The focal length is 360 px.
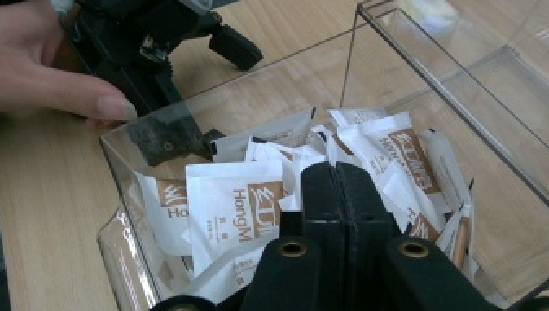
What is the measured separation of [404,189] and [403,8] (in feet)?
0.331

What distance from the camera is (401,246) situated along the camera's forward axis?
71 mm

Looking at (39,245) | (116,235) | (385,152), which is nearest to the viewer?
(116,235)

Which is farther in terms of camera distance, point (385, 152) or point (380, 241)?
point (385, 152)

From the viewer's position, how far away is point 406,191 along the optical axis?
0.179 m

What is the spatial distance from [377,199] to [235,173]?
10.6 centimetres

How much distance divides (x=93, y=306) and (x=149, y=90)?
0.442ft

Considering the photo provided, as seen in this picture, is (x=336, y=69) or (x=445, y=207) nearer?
(x=445, y=207)

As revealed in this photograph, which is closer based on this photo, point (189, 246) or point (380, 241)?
point (380, 241)

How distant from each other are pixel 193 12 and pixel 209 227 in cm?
11.2

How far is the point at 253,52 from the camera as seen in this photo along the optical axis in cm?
29.7

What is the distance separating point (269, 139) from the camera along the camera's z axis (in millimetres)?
216

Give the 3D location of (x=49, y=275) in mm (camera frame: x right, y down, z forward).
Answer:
(-141, 76, 231)

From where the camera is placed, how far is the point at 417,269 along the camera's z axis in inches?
2.49

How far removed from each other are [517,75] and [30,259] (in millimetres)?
400

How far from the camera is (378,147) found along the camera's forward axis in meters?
0.199

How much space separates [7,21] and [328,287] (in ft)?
0.748

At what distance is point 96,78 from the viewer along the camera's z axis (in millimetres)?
208

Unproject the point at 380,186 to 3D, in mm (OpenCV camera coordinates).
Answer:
(55, 16, 178)

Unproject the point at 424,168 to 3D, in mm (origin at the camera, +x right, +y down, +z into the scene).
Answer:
(86, 8, 198)

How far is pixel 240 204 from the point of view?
17.7 cm

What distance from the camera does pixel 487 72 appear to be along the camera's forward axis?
300 mm

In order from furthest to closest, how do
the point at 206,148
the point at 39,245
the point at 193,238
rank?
the point at 39,245
the point at 206,148
the point at 193,238
